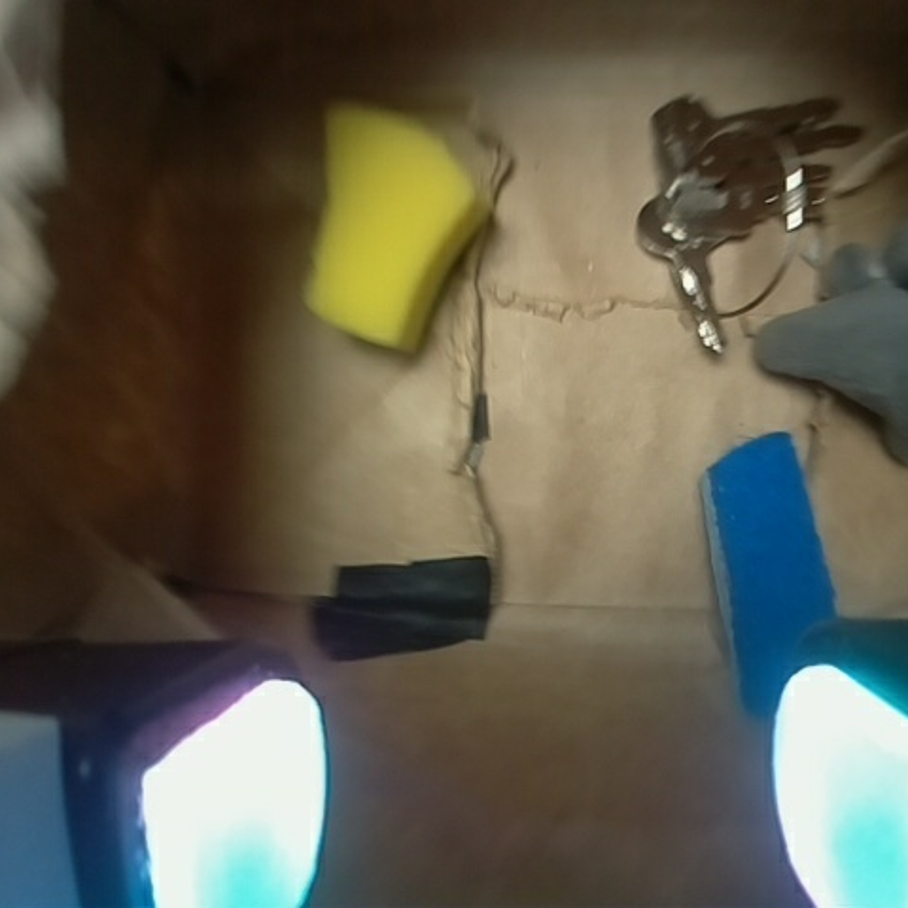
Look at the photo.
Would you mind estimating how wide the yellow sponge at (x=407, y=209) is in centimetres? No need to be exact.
4 cm
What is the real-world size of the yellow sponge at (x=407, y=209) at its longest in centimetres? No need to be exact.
6 cm
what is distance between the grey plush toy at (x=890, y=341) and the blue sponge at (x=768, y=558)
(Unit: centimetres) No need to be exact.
6 cm
